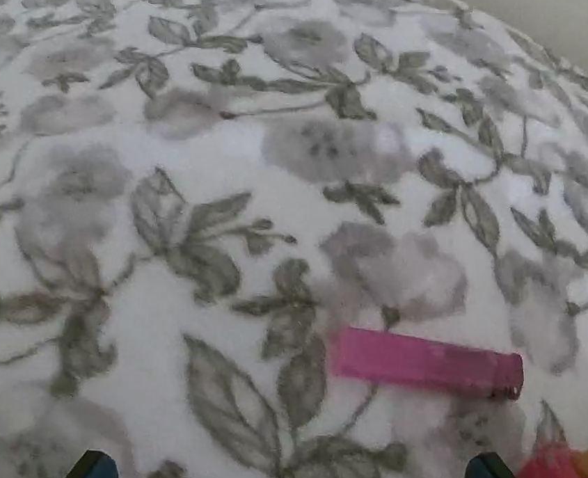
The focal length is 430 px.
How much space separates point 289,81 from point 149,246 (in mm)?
136

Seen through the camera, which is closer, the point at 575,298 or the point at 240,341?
the point at 240,341

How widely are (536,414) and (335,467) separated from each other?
9.3 cm

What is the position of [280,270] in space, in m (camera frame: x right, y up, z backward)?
(-0.006, -0.013, -0.177)

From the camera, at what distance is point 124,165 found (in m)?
0.204

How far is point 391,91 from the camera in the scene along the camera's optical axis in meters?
0.255

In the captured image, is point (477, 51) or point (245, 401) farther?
point (477, 51)

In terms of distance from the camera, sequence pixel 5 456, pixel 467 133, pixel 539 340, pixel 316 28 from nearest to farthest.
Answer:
pixel 5 456 < pixel 539 340 < pixel 467 133 < pixel 316 28

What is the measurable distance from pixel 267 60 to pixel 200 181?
0.113 meters

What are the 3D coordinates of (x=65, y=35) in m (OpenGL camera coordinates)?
(-0.178, 0.177, -0.285)

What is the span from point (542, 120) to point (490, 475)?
265 millimetres

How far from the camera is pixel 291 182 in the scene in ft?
0.666

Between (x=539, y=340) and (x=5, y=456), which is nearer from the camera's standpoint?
(x=5, y=456)

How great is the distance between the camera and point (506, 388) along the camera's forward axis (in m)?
0.150

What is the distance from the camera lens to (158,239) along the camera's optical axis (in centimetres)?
18.1

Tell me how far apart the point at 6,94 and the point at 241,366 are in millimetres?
257

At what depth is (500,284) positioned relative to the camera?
0.185 meters

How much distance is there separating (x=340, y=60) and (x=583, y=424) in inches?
9.98

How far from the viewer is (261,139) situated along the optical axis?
215mm

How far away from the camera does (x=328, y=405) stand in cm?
14.9

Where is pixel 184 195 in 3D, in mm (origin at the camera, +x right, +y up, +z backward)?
(-50, 21, -195)

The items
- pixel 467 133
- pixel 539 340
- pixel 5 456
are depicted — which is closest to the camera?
pixel 5 456

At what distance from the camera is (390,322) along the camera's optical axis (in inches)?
6.68
